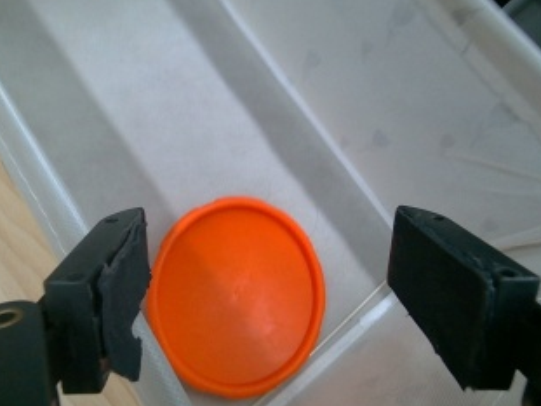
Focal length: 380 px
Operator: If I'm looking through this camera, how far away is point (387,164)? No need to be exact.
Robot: Point (387,164) lies at roughly 367 mm from the camera.
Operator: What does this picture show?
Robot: It shows a robot gripper's black fingers over a pale, fabric-like container with a round orange disc in it.
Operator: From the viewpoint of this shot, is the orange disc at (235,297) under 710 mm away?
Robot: Yes.
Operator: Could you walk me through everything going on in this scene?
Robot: A round, bright orange disc with a raised rim lies in a pale, fabric-like container with creased sides. Two black gripper fingers reach in from the left and right edges of the view. A bit of light wood-coloured surface shows at the lower left.
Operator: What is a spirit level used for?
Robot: A spirit level is used to check whether a surface is perfectly horizontal or vertical.
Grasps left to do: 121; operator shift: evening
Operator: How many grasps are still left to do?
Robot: There are 121 grasps left to do.
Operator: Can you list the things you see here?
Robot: An orange disc, a pale fabric-like container, two black gripper fingers and a patch of light wood-coloured surface.
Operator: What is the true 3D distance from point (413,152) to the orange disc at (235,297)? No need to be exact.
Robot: The distance separating point (413,152) and the orange disc at (235,297) is roughly 197 mm.
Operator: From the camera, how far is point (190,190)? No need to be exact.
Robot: Seen from the camera, point (190,190) lies at a depth of 329 mm.
